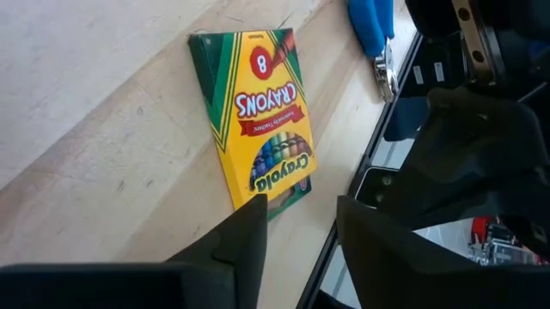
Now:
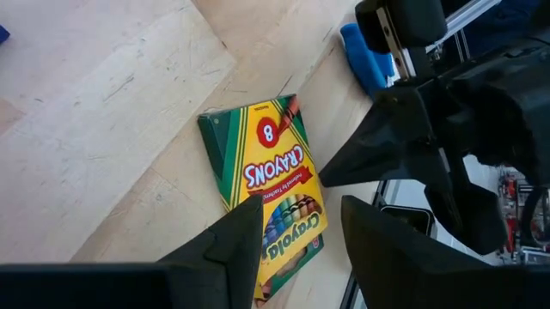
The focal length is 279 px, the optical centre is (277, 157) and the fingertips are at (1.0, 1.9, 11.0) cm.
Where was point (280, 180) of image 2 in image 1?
[272, 115]
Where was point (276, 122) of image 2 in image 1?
[270, 54]
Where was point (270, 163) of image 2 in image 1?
[262, 95]
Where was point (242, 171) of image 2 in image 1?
[233, 98]
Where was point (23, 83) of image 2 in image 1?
out of view
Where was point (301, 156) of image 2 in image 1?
[294, 94]
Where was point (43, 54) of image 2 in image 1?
out of view
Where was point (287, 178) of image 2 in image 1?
[279, 114]
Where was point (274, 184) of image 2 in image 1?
[265, 118]
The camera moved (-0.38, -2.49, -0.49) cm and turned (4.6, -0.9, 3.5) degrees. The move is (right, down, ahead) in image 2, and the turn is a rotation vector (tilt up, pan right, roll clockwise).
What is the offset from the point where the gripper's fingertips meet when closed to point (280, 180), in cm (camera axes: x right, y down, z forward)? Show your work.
Match in image 1: (272, 115)
Lens distortion: small
With the camera's turn undone = (272, 115) rotated by (-4.6, 0.9, -3.5) degrees = (275, 138)
Shift in y = 138 - 180 = -42 px
Pixels from centre = 138 - 157 = -19 px
Depth = (focal length * move down - pixels from centre * move ahead) / shift = (279 * (-2.49) - (-19) * (-0.49)) / (-42) = (-694.71 - 9.31) / (-42) = -704.02 / (-42) = 16.8 cm
Right of the camera = (x - centre x) * depth / focal length = (280 - 277) * 16.8 / 279 = 0.2 cm
Down from the camera = (y - centre y) * depth / focal length = (180 - 157) * 16.8 / 279 = 1.4 cm
Offset = (right, down, depth) - fingertips = (0.2, 1.4, 16.8) - (1.0, 1.9, 11.0) = (-0.8, -0.5, 5.8) cm
If I closed now, would that point be between the fingertips? no
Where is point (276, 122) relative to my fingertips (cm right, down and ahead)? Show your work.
Match in image 1: (270, 54)
Lens distortion: small
With the camera's turn undone = (270, 54) rotated by (-4.6, 0.9, -3.5) degrees = (269, 79)
Shift in y = 79 - 122 = -43 px
Pixels from centre = 79 - 157 = -78 px
Depth = (focal length * move down - pixels from centre * move ahead) / shift = (279 * (-2.49) - (-78) * (-0.49)) / (-43) = (-694.71 - 38.22) / (-43) = -732.93 / (-43) = 17.0 cm
Right of the camera = (x - centre x) * depth / focal length = (276 - 277) * 17.0 / 279 = -0.1 cm
Down from the camera = (y - centre y) * depth / focal length = (122 - 157) * 17.0 / 279 = -2.1 cm
Offset = (right, down, depth) - fingertips = (-0.1, -2.1, 17.0) - (1.0, 1.9, 11.0) = (-1.1, -4.0, 6.0) cm
If I closed now, would that point be between the fingertips? no
